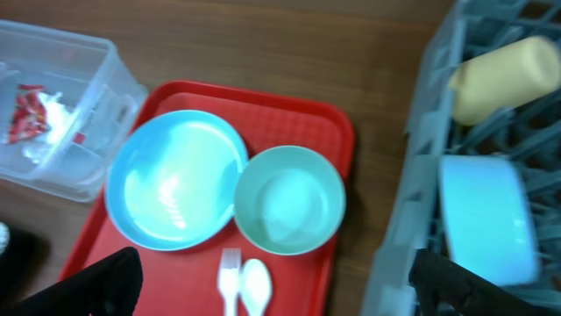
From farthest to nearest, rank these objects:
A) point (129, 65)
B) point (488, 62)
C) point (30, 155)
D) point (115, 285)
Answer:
point (129, 65), point (30, 155), point (488, 62), point (115, 285)

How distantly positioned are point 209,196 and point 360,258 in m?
0.196

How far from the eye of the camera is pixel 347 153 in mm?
354

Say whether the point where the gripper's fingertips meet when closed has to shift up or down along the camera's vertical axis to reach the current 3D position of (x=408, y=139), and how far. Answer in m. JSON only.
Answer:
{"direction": "up", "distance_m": 0.056}

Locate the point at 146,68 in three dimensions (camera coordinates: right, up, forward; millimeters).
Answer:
(-215, 145, 465)

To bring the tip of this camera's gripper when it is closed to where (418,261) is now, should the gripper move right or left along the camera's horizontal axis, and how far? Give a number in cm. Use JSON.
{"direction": "right", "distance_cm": 4.6}

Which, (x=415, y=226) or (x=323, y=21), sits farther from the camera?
(x=323, y=21)

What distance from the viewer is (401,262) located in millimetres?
238

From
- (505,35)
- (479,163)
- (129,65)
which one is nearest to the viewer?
(479,163)

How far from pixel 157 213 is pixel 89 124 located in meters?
0.134

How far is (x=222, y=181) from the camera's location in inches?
14.51

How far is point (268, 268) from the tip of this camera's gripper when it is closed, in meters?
0.248

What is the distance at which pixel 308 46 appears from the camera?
446 mm

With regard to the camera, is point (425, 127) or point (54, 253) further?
point (54, 253)

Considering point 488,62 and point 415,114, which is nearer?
point 488,62

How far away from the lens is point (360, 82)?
411 mm

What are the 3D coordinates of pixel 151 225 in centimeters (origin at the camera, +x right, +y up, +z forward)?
(-15.9, -8.5, 35.6)

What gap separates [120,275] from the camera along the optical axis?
81mm

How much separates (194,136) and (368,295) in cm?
29.2

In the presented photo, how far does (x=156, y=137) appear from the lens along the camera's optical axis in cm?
40.1

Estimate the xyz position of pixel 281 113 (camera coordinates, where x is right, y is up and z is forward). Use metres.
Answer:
(0.006, 0.061, 0.400)

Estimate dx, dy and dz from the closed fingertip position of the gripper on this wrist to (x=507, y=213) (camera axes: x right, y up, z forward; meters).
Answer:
(0.169, -0.007, 0.113)

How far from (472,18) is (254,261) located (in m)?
0.385

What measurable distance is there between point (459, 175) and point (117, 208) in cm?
38.1

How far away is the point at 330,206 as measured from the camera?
33.0cm

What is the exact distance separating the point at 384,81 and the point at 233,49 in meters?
0.240

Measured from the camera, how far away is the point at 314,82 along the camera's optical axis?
0.419 metres
